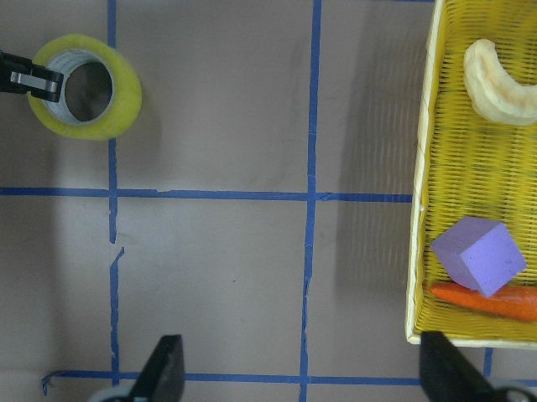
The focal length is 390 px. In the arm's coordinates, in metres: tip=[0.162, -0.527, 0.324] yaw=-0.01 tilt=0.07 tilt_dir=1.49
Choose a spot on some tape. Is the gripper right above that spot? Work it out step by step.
Tape: pixel (68, 52)
Where the gripper would land: (281, 239)
Gap right in the image ≈ -0.225 m
Gap up in the image ≈ 0.218 m
Image right, in the arm's axes = (cos(yaw), sin(yaw)) = (cos(-0.01), sin(-0.01)) = (1.000, -0.010)
Image up, in the arm's axes = (-sin(yaw), cos(yaw)) = (0.010, 1.000)
Move = gap right * image right + gap up * image up = -0.225 * (1.000, -0.010) + 0.218 * (0.010, 1.000) = (-0.223, 0.220) m
Goal = tip + move = (0.162, -0.527) + (-0.223, 0.220) = (-0.061, -0.307) m
Distance to move = sqrt((-0.223)^2 + 0.220^2) = 0.313 m
Lined up (within 0.02 m)? 0.313 >= 0.02, so no
